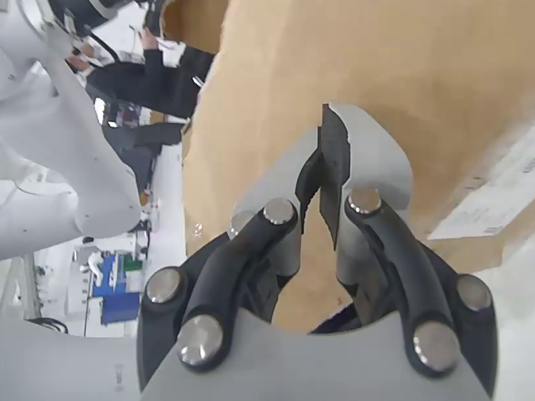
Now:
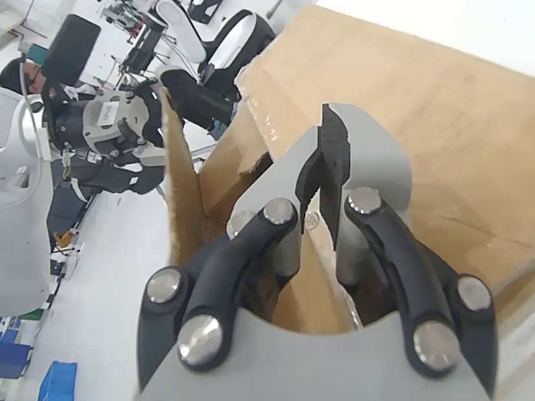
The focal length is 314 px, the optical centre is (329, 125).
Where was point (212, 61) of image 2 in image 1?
out of view
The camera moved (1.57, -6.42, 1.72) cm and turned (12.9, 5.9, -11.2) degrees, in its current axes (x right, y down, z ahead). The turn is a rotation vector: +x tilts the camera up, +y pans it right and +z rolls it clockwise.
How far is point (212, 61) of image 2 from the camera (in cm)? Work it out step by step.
Match in image 1: out of view, so can't triangulate
Estimated depth ~ 221.7 cm
